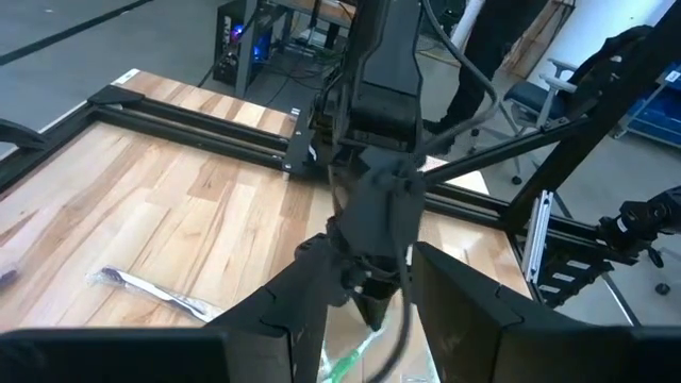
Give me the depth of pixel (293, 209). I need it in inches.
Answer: 20.5 inches
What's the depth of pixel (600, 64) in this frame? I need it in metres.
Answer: 2.087 metres
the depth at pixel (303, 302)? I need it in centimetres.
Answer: 6.7 centimetres
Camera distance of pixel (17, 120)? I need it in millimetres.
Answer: 1602 millimetres
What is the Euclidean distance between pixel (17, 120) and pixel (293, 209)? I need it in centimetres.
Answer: 184.8 centimetres
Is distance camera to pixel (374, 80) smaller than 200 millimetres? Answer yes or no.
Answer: No
